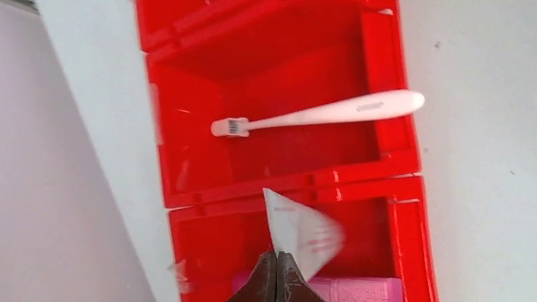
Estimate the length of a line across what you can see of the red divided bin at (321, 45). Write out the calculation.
Actual span: about 17.7 cm
Opposite edges: (155, 106), (403, 70)
Span in the image = sqrt((403 - 155)^2 + (106 - 70)^2) = 251 px
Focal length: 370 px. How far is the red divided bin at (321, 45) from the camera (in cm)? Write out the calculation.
Depth = focal length * actual span / span in the image = 370 * 17.7 / 251 = 26.1 cm
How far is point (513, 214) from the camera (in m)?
0.241
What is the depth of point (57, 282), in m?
0.395
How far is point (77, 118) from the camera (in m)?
0.505
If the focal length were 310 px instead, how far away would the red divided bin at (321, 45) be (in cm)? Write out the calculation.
Depth = focal length * actual span / span in the image = 310 * 17.7 / 251 = 21.9 cm
